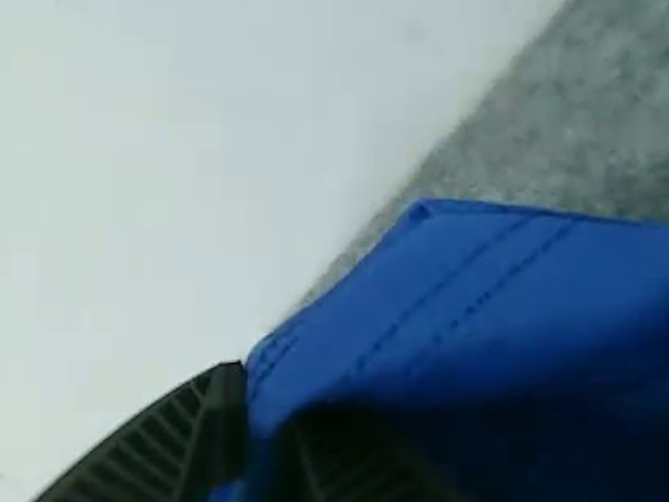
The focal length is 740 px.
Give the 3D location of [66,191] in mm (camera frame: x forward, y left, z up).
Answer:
(233, 86, 19)

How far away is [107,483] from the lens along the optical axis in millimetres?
97

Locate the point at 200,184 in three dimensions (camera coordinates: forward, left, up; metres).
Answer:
(0.244, 0.045, 0.022)

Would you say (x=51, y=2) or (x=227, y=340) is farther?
(x=227, y=340)

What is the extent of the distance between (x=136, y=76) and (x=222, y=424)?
13.7cm

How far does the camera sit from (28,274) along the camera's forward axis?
24.5 centimetres

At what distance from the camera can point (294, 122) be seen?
0.242m

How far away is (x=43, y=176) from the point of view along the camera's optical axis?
0.229m

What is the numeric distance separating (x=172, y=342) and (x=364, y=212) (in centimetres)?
8.7

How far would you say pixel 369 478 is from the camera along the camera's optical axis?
10.2cm

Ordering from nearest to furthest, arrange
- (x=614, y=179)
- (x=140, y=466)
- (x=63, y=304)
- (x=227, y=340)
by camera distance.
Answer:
1. (x=140, y=466)
2. (x=614, y=179)
3. (x=63, y=304)
4. (x=227, y=340)

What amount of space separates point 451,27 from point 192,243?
11.2 cm

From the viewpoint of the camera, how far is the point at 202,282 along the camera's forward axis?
0.265 metres

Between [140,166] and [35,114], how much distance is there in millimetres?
35

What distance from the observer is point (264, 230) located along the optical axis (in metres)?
0.260

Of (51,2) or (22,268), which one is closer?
(51,2)

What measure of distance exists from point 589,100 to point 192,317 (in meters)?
0.152

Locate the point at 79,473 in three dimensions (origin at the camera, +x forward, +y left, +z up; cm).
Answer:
(9.9, 3.5, -3.0)

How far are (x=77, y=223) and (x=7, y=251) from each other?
0.025 m

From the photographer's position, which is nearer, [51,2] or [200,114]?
[51,2]

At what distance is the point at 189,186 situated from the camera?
0.800ft

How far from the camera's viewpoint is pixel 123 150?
23.1 cm

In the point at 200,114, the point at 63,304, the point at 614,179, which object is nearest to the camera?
the point at 614,179
